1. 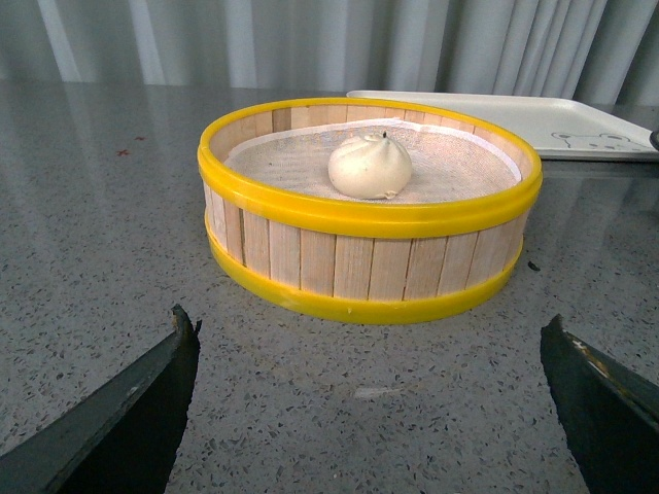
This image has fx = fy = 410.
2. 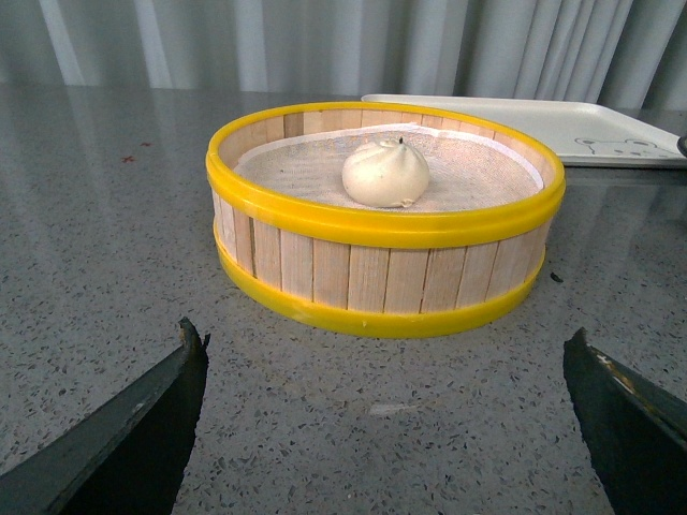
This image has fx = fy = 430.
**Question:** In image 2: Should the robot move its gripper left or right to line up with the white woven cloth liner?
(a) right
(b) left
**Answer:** a

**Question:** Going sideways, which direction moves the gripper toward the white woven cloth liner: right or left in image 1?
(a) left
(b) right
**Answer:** b

